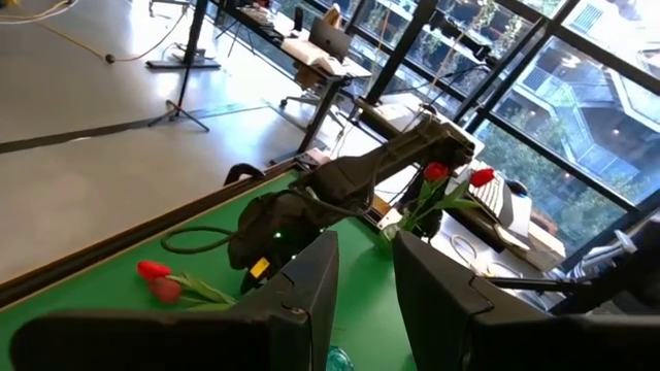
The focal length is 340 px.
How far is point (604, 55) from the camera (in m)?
2.691
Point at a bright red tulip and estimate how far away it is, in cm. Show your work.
Position in the image: (482, 176)
Endpoints: (471, 181), (494, 173)
Size in the image = √((494 - 471)² + (181 - 173)²) = 24 px
True size ≈ 4.3 cm
Depth = focal length · true size / size in the image = 340 · 4.3 / 24 = 60.9 cm
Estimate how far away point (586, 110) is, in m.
2.917
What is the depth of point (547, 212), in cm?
333.7
